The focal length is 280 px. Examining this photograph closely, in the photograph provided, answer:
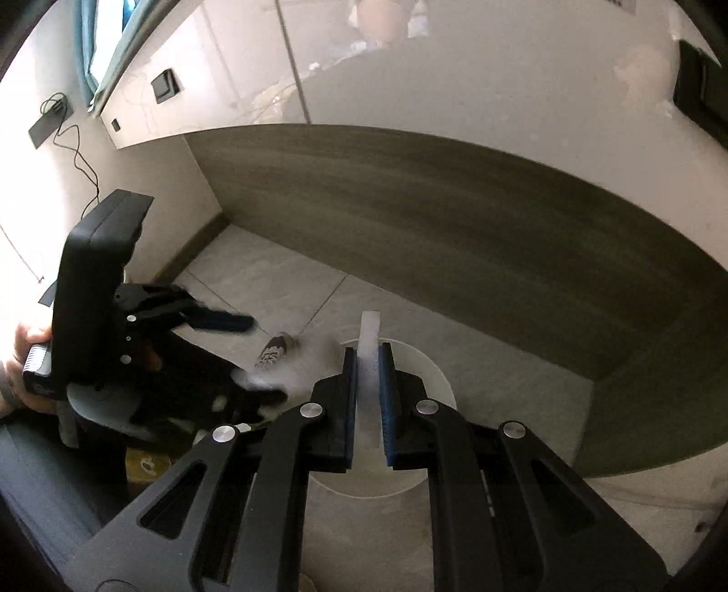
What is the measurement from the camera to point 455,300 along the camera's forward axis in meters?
0.643

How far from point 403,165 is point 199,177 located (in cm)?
91.7

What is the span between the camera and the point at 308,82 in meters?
0.132

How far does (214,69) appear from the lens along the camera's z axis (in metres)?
0.150

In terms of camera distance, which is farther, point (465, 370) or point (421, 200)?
point (465, 370)

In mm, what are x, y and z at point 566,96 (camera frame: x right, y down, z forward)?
(79, -76, 69)

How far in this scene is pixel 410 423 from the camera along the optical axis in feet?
0.253

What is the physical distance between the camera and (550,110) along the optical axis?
0.079 metres

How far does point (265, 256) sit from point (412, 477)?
859mm

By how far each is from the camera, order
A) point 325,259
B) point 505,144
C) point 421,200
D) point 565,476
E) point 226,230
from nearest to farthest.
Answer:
1. point 565,476
2. point 505,144
3. point 421,200
4. point 325,259
5. point 226,230

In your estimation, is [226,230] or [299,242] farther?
[226,230]

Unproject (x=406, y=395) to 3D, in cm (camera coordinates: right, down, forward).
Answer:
(1.4, 3.6, 9.1)

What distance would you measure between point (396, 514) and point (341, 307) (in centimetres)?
56.1

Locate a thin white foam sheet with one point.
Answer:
(368, 364)

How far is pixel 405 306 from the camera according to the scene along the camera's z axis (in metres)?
0.761

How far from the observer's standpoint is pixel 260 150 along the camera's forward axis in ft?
2.035

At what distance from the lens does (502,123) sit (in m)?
0.098

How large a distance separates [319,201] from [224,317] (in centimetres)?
49.9
